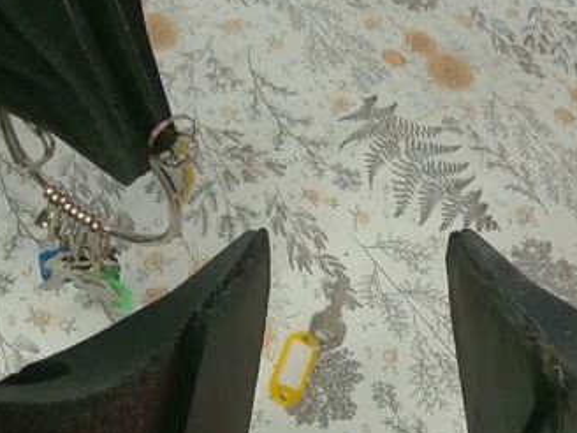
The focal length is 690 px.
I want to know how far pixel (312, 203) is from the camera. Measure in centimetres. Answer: About 52.1 centimetres
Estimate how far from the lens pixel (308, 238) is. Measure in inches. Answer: About 19.9 inches
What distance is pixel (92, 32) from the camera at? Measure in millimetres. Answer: About 186 millimetres
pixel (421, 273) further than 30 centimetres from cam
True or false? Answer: True
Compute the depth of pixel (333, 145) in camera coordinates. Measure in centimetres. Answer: About 55.0 centimetres
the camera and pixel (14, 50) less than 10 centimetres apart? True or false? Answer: False
